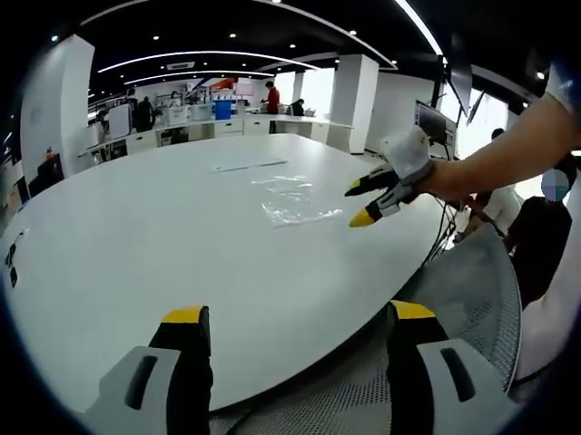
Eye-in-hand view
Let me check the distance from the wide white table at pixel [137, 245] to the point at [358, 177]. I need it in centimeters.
69.8

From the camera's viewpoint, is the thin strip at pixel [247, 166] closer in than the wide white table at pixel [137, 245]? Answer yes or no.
No

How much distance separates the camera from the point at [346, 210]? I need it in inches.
17.7

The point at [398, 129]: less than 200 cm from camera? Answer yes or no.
No

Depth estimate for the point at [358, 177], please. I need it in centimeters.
67.8

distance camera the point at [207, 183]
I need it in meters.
0.497

